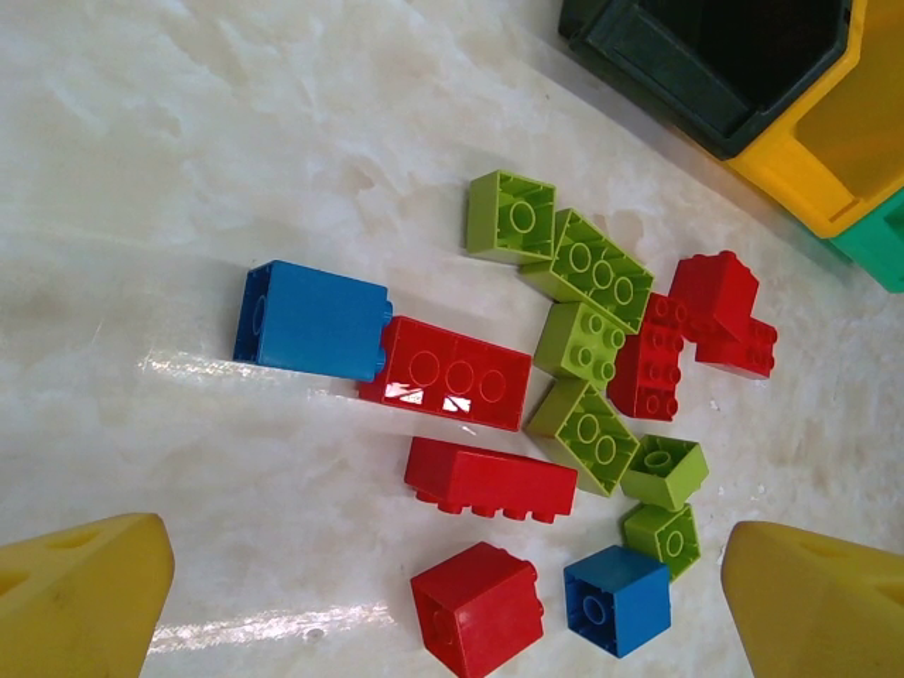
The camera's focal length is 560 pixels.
1. Does the larger blue lego seen at (x=312, y=324) stretch wider than 2 cm? (yes/no)
yes
2. Does the long red lego seen at (x=452, y=372) stretch wider than 7.2 cm? (yes/no)
no
3. Estimate the actual length of the larger blue lego seen at (x=312, y=324).
about 4.9 cm
4. What distance separates the larger blue lego seen at (x=312, y=324) from the small blue lego seen at (x=617, y=601)?
about 18.6 cm
5. Which of the table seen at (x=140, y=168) and the red cube lego seen at (x=479, y=610) is the camera farther from?
the red cube lego
6. When you look at this picture and think about how far things are from the camera, which would you say is nearer, the larger blue lego seen at (x=312, y=324) or the small blue lego seen at (x=617, y=601)?
the larger blue lego
